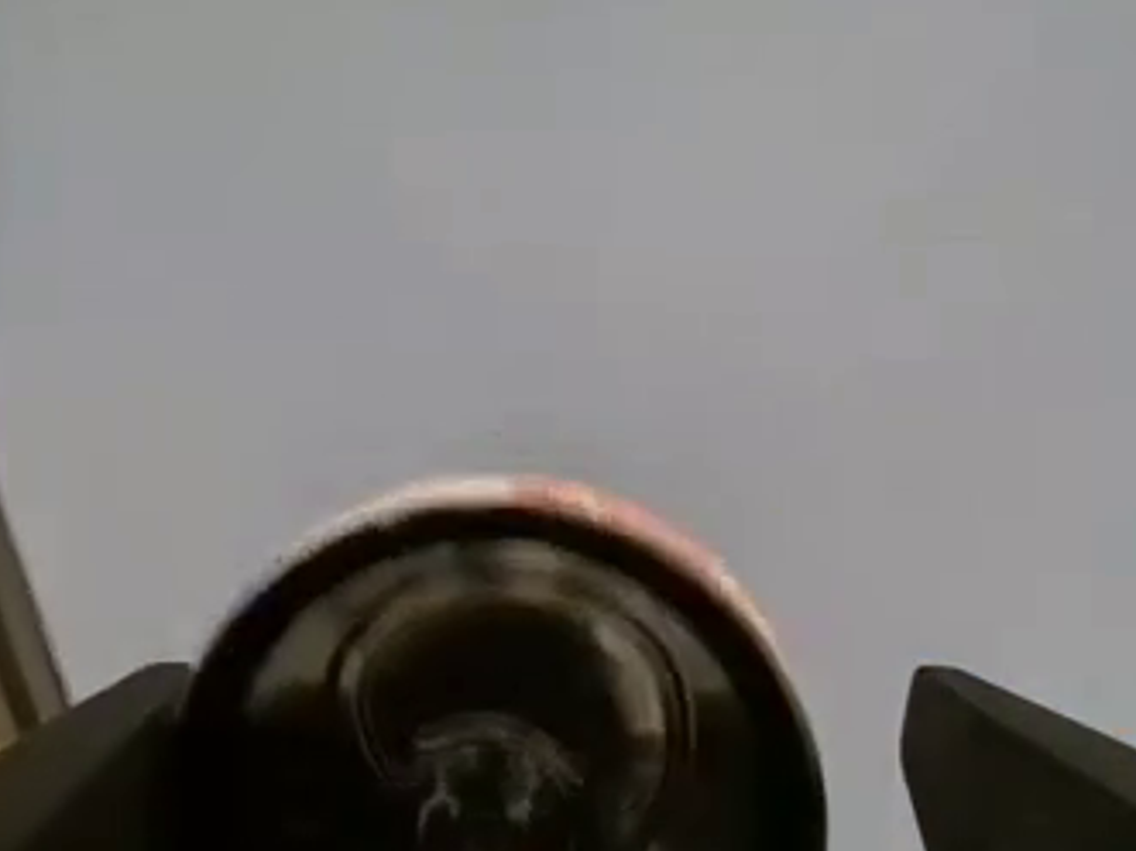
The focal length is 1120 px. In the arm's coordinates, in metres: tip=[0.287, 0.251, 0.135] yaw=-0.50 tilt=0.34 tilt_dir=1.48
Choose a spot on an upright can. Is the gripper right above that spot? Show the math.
Upright can: at (499, 804)
Where the gripper would land: (564, 717)
Gap right in the image ≈ -0.005 m
Gap up in the image ≈ -0.004 m
Image right, in the arm's axes = (cos(yaw), sin(yaw)) = (cos(-0.50), sin(-0.50)) = (0.878, -0.479)
Image up, in the arm's axes = (-sin(yaw), cos(yaw)) = (0.479, 0.878)
Move = gap right × image right + gap up × image up = -0.005 × (0.878, -0.479) + (-0.004) × (0.479, 0.878) = (-0.006, -0.001) m
Goal = tip + move = (0.287, 0.251) + (-0.006, -0.001) = (0.281, 0.250) m
Distance to move = √((-0.006)² + (-0.001)²) = 0.006 m
Lined up (within 0.02 m)? 0.006 < 0.02, so yes
